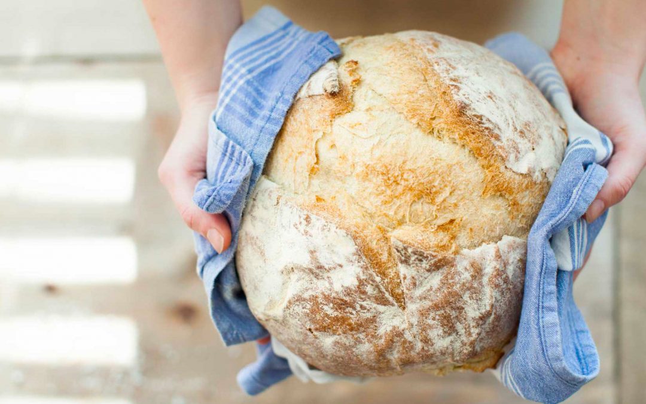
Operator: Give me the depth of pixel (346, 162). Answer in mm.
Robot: around 554 millimetres
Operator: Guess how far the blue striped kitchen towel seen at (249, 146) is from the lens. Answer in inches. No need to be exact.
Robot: around 23 inches
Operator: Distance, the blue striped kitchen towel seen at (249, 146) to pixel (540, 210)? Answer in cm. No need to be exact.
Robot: around 21 centimetres
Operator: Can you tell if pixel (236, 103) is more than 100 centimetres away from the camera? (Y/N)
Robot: N
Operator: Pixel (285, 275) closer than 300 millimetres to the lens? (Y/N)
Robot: N
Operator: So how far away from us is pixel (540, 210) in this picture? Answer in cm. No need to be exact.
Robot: around 57 centimetres
